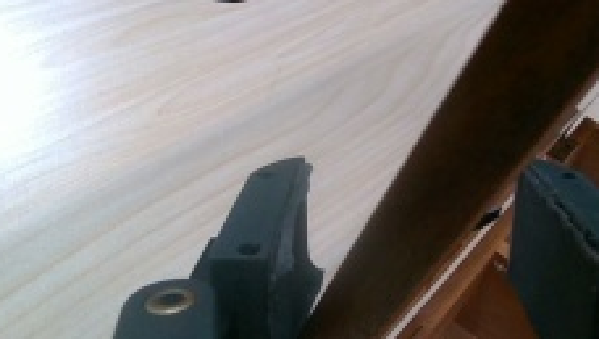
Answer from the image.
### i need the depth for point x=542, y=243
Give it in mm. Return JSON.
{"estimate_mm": 79}

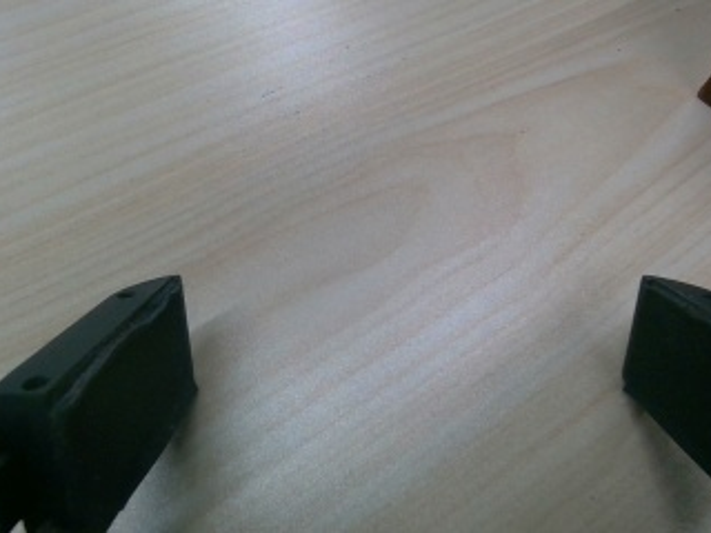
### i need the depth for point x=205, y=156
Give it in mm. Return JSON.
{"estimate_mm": 130}

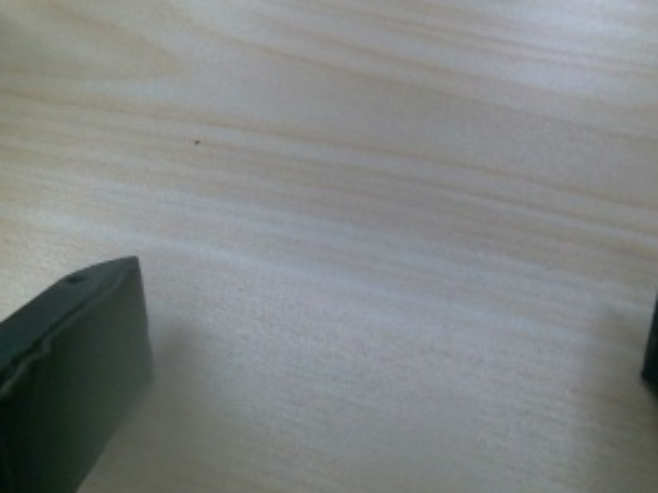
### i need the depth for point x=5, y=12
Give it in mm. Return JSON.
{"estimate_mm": 148}

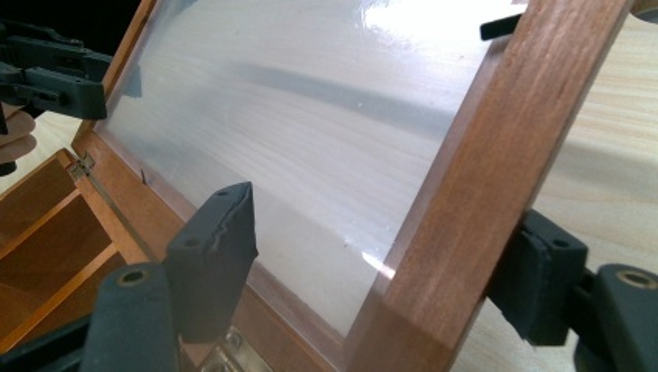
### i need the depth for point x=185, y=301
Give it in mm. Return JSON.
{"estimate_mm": 70}

